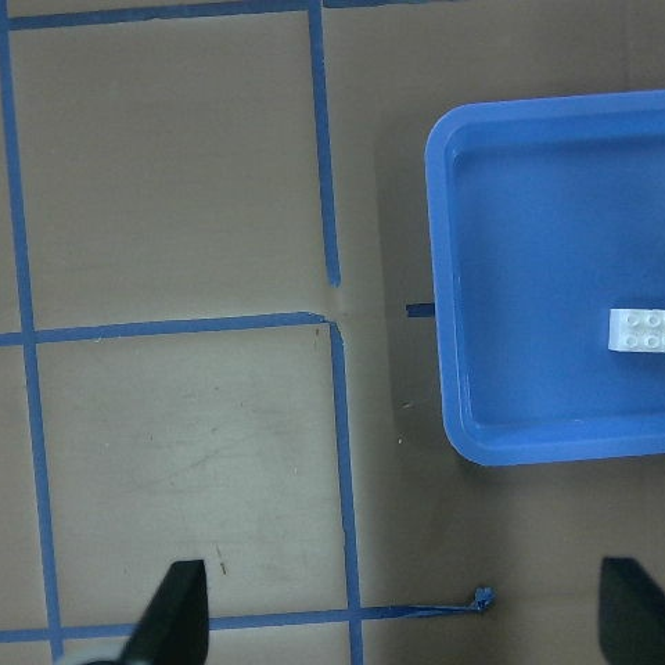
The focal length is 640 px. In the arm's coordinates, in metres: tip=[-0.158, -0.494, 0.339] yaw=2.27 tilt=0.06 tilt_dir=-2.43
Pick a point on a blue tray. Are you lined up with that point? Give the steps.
Blue tray: pixel (579, 207)
Spot straight below the gripper: (373, 386)
Error right in the picture ≈ 0.160 m
Error up in the picture ≈ 0.139 m
Picture right, in the arm's axes = (cos(yaw), sin(yaw)) = (cos(2.27), sin(2.27)) = (-0.644, 0.765)
Picture up, in the arm's axes = (-sin(yaw), cos(yaw)) = (-0.765, -0.644)
Move = error right × picture right + error up × picture up = 0.160 × (-0.644, 0.765) + 0.139 × (-0.765, -0.644) = (-0.209, 0.033) m
Goal = tip + move = (-0.158, -0.494) + (-0.209, 0.033) = (-0.367, -0.461) m
Length of the move = √((-0.209)² + 0.033²) = 0.212 m
Lined up (within 0.02 m)? 0.212 ≥ 0.02, so no
